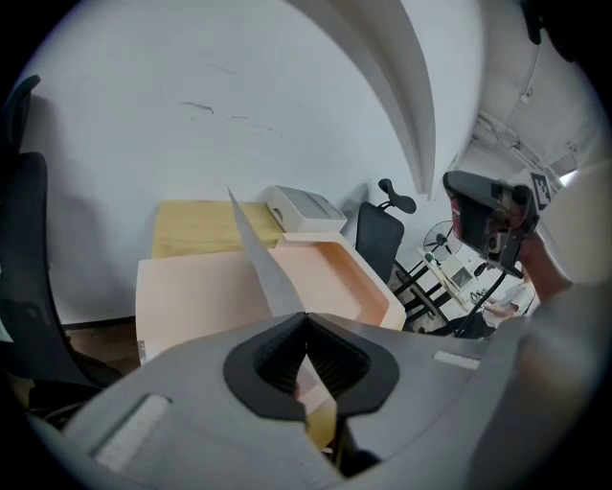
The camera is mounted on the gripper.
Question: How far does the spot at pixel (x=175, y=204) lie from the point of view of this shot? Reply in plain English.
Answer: Around 31.9 cm.

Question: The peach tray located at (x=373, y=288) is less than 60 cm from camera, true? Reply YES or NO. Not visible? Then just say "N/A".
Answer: YES

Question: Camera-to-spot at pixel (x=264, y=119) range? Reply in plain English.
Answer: About 31.7 cm.

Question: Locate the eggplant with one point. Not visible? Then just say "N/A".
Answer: N/A

